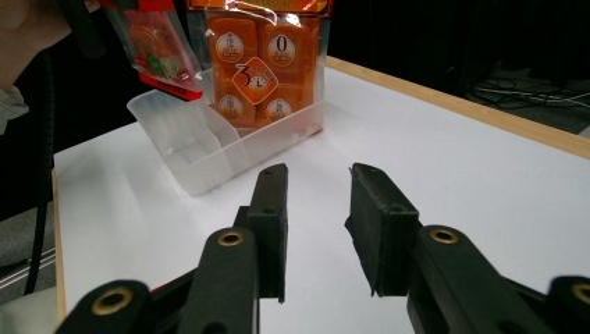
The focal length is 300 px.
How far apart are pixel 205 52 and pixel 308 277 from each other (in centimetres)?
31.2

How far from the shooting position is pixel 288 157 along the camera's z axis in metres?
0.40

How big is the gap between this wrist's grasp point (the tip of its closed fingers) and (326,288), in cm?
17.1

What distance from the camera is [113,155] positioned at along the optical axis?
46.6 cm

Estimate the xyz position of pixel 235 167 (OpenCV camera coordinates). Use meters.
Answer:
(-0.072, 0.001, 0.371)

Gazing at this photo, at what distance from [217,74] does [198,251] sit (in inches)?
9.15

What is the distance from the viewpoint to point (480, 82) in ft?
5.84

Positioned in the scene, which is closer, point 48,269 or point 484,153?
point 484,153

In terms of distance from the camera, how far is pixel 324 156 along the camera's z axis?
15.41 inches

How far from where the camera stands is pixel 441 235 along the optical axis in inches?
2.73

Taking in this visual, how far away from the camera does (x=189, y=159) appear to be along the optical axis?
0.43 m

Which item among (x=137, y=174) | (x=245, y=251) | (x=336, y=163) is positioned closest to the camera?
(x=245, y=251)

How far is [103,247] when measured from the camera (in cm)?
32.3

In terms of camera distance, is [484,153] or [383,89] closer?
[484,153]

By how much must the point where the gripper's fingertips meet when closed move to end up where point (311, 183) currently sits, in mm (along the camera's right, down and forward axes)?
(10, 12, 244)

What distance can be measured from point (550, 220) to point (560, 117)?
1636 millimetres

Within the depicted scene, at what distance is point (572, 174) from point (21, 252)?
174.0 centimetres

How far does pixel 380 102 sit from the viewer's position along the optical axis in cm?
48.1

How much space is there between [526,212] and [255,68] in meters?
0.34

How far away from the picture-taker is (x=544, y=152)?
0.34 meters

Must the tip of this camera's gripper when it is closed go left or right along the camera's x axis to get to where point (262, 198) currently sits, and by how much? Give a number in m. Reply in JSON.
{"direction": "left", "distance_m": 0.018}

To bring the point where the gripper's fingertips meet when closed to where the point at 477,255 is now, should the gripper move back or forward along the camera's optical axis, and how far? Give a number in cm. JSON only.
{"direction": "back", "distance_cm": 5.1}

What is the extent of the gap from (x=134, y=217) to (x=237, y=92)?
0.20m

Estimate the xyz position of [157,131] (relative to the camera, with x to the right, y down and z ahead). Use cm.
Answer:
(-19.1, -4.9, 42.1)

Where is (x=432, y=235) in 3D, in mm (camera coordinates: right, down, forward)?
(31, 16, 68)

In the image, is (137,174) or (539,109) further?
(539,109)

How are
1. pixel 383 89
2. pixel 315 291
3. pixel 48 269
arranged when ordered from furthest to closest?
pixel 48 269 → pixel 383 89 → pixel 315 291
